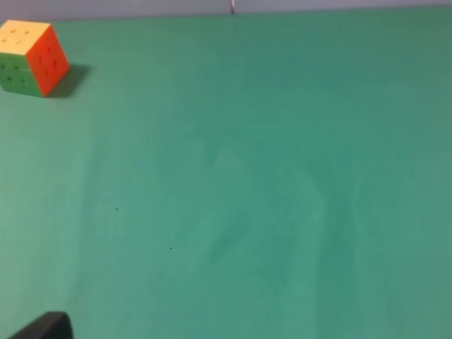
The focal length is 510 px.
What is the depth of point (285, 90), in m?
0.557
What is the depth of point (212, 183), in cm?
47.5
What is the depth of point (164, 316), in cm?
39.0
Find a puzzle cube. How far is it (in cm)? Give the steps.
Position in the image: (26, 57)
Endpoints: (6, 22), (49, 94)
Apparent span = √((49 - 6)² + (94 - 22)²) = 84 px
True span ≈ 9.0 cm
Depth = focal length × true span / apparent span = 510 × 9.0 / 84 = 54.6 cm
